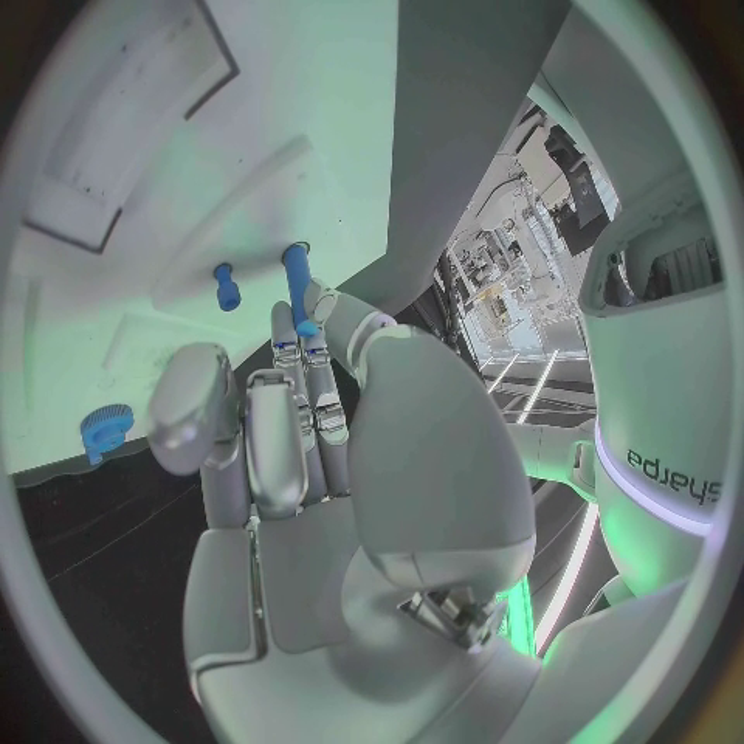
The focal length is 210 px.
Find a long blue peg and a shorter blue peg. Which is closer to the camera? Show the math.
Long blue peg: at (296, 278), depth ~ 12.4 cm
Shorter blue peg: at (227, 285), depth ~ 9.8 cm
Compare the depths: 9.8 < 12.4
Closer to the camera: shorter blue peg
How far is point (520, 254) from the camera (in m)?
2.509
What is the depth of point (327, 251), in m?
0.165
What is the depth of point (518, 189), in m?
1.549
